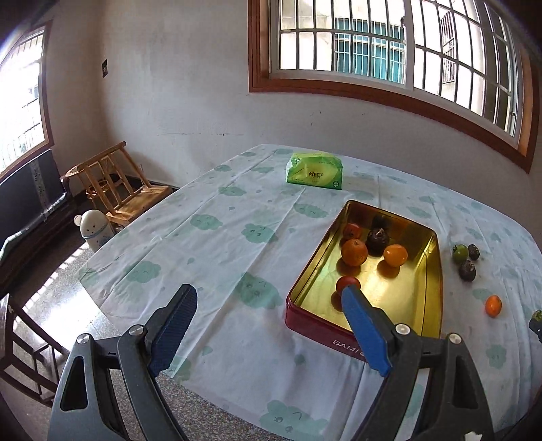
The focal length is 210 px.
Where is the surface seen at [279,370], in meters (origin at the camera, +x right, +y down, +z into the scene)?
(0.011, 0.144, 0.179)

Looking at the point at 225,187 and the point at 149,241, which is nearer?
the point at 149,241

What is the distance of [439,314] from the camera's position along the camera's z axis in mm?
163

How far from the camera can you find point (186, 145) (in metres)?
1.30

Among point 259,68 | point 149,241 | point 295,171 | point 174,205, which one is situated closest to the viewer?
point 149,241

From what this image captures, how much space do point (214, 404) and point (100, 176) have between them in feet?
6.12

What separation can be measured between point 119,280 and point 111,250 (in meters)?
0.09

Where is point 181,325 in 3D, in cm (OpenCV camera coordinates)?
(-4.2, 4.5, 8.6)

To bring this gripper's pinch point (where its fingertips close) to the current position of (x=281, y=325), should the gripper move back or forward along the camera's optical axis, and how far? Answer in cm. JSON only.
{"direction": "forward", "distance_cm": 9.1}

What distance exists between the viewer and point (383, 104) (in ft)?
2.19

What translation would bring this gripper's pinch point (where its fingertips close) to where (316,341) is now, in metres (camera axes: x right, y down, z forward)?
(0.052, 0.088, 0.073)

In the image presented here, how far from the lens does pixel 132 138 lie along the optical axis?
1.55 metres

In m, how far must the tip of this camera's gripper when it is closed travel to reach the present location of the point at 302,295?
0.14

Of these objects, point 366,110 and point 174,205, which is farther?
point 366,110

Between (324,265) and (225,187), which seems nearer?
(324,265)

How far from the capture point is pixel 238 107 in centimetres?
98.0

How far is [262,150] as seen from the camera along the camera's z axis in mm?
716

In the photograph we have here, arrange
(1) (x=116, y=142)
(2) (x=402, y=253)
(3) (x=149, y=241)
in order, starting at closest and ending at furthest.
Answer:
(2) (x=402, y=253) → (3) (x=149, y=241) → (1) (x=116, y=142)

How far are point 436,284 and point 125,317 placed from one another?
42.5 cm

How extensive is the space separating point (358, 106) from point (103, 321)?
3.443 feet

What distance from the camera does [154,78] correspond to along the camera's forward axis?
1.07m

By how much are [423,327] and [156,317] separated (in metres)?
0.29

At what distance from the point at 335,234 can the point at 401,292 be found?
142 millimetres

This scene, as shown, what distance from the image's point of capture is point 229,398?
0.505 ft

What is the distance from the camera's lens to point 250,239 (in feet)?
1.11

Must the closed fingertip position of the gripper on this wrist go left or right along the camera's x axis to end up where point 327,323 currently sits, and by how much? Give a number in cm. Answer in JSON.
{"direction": "right", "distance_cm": 5.4}

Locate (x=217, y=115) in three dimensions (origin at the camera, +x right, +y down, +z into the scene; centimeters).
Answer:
(-30.6, -67.2, 106.7)
